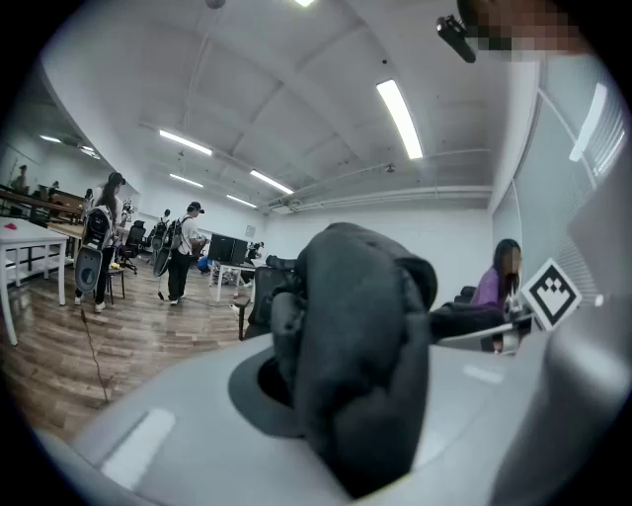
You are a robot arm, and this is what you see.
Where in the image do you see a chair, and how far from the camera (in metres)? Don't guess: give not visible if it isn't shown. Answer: (259,296), 1.34 m
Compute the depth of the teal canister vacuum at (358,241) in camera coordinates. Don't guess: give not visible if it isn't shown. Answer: not visible
